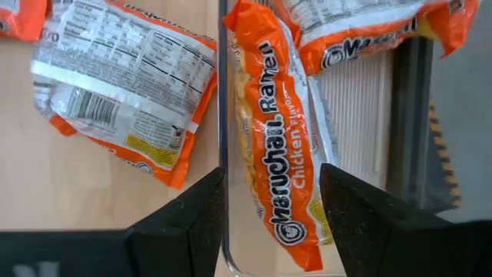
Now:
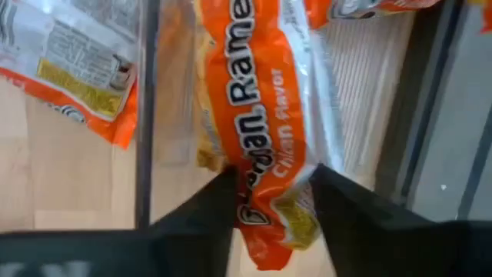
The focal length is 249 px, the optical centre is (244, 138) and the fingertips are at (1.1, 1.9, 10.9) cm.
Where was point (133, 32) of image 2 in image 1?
[184, 109]
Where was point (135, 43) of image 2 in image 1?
[185, 115]
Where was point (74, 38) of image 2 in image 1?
[150, 119]
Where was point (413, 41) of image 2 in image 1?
[398, 68]
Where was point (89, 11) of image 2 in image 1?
[158, 101]
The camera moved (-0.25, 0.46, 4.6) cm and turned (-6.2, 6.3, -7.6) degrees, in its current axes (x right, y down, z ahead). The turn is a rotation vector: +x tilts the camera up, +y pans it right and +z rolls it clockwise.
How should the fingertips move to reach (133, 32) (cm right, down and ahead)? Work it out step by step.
In image 1: (184, 109)
Lens distortion: small
With the camera's turn undone = (184, 109) rotated by (6.2, -6.3, 7.6) degrees = (159, 70)
Disparity in y = 70 - 32 = 38 px
Pixels from centre = 70 - 138 = -68 px
Depth = (focal length * move down - pixels from centre * move ahead) / disparity = (249 * 0.46 - (-68) * 4.6) / 38 = (114.54 - (-312.8)) / 38 = 427.34 / 38 = 11.2 cm
Right of the camera = (x - centre x) * depth / focal length = (133 - 244) * 11.2 / 249 = -5.0 cm
Down from the camera = (y - centre y) * depth / focal length = (32 - 138) * 11.2 / 249 = -4.8 cm
From the fingertips = (right, down, depth) - fingertips = (-5.0, -4.8, 11.2) - (1.1, 1.9, 10.9) = (-6.1, -6.7, 0.3) cm
If I closed now, would that point be between the fingertips? no
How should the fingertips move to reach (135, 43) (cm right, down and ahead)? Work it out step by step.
In image 1: (185, 115)
Lens distortion: small
With the camera's turn undone = (185, 115) rotated by (6.2, -6.3, 7.6) degrees = (160, 76)
Disparity in y = 76 - 43 = 33 px
Pixels from centre = 76 - 138 = -62 px
Depth = (focal length * move down - pixels from centre * move ahead) / disparity = (249 * 0.46 - (-62) * 4.6) / 33 = (114.54 - (-285.2)) / 33 = 399.74 / 33 = 12.1 cm
Right of the camera = (x - centre x) * depth / focal length = (135 - 244) * 12.1 / 249 = -5.3 cm
Down from the camera = (y - centre y) * depth / focal length = (43 - 138) * 12.1 / 249 = -4.6 cm
From the fingertips = (right, down, depth) - fingertips = (-5.3, -4.6, 12.1) - (1.1, 1.9, 10.9) = (-6.4, -6.5, 1.2) cm
If I closed now, would that point be between the fingertips? no
